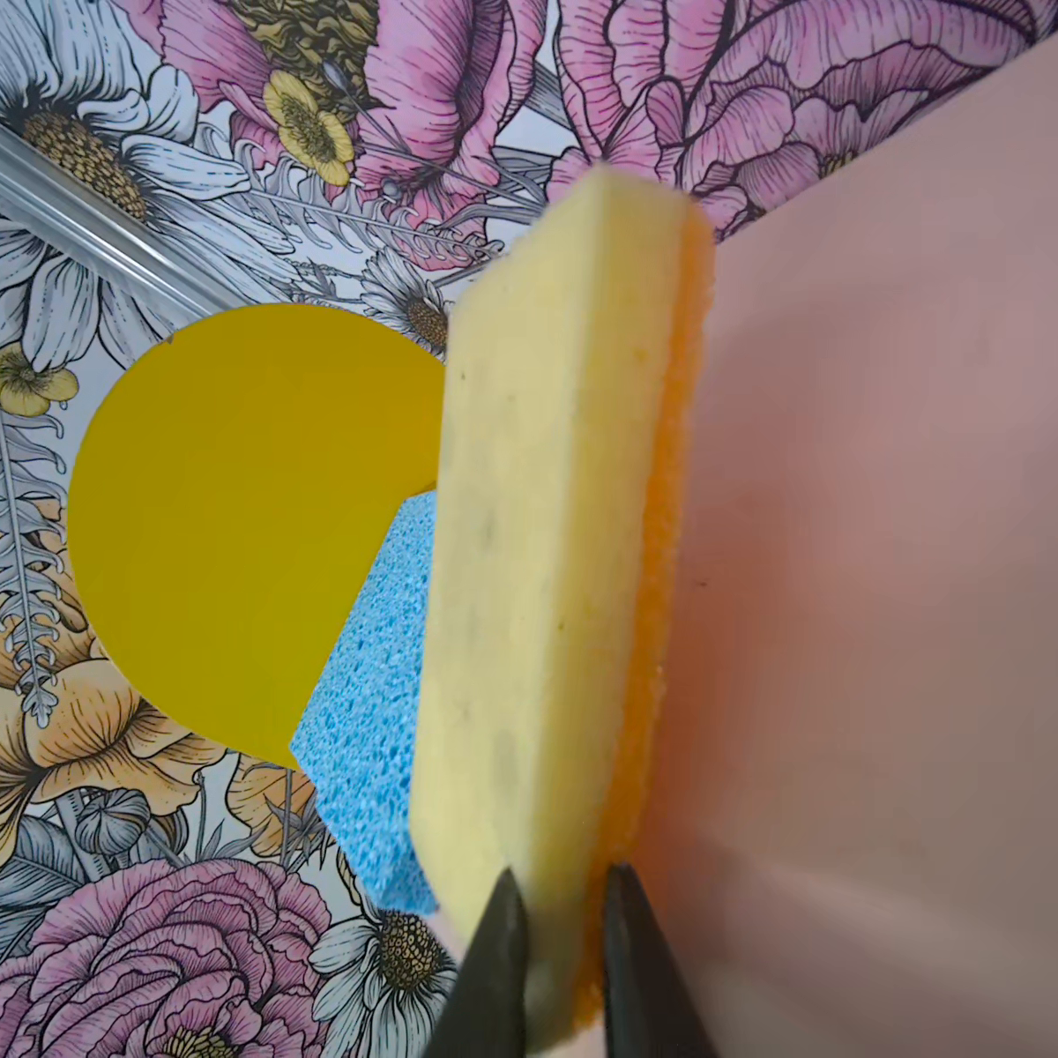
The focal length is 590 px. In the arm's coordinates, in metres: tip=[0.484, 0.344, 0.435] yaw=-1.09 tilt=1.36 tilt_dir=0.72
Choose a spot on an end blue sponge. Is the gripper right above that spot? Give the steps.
End blue sponge: pixel (356, 733)
Spot straight below the gripper: (636, 923)
Error right in the picture ≈ -0.104 m
Error up in the picture ≈ 0.073 m
Picture right, in the arm's axes = (cos(yaw), sin(yaw)) = (cos(-1.09), sin(-1.09)) = (0.462, -0.887)
Picture up, in the arm's axes = (-sin(yaw), cos(yaw)) = (0.887, 0.462)
Move = error right × picture right + error up × picture up = -0.104 × (0.462, -0.887) + 0.073 × (0.887, 0.462) = (0.017, 0.126) m
Target = tip + move = (0.484, 0.344) + (0.017, 0.126) = (0.501, 0.470) m
Distance to move = √(0.017² + 0.126²) = 0.127 m
Lined up (within 0.02 m)? 0.127 ≥ 0.02, so no
